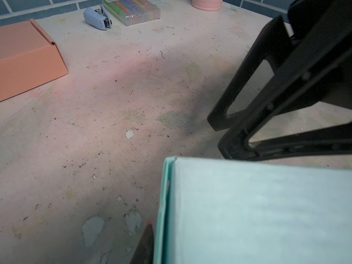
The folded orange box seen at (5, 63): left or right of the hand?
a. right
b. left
b.
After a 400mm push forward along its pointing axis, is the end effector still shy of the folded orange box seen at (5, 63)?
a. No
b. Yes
a.
